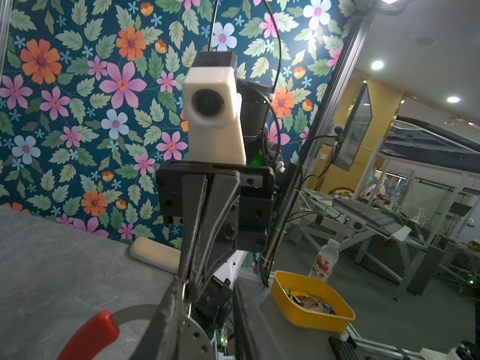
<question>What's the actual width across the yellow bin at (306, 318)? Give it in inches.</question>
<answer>The yellow bin at (306, 318): about 10.1 in.</answer>
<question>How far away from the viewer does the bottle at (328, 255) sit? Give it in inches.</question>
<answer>32.1 in from the camera.</answer>
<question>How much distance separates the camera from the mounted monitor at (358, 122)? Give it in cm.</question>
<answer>Roughly 62.4 cm.</answer>
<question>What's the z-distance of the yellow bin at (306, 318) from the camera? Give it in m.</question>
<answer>Approximately 0.610 m.</answer>
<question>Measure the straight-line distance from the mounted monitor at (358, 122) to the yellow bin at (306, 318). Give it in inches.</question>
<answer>That's roughly 21.4 in.</answer>
